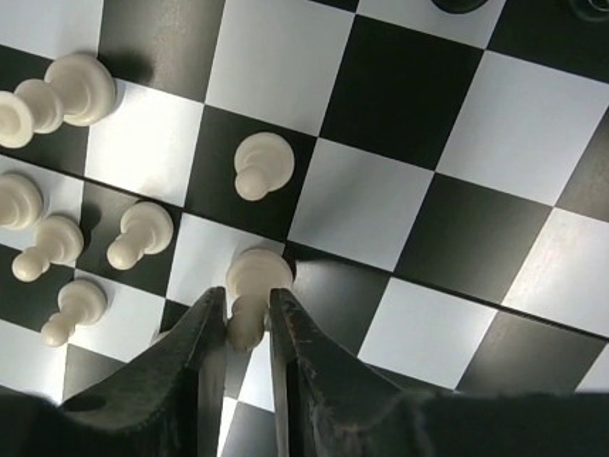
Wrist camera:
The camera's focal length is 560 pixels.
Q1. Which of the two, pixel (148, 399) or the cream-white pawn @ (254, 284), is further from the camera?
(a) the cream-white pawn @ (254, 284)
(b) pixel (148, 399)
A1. a

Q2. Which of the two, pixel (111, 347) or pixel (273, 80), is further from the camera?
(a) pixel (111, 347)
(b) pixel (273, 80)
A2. a

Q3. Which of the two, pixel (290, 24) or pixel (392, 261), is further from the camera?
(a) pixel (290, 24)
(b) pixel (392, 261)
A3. b

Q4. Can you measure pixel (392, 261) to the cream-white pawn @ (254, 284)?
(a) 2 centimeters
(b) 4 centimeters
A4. b

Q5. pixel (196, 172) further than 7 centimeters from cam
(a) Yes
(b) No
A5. a

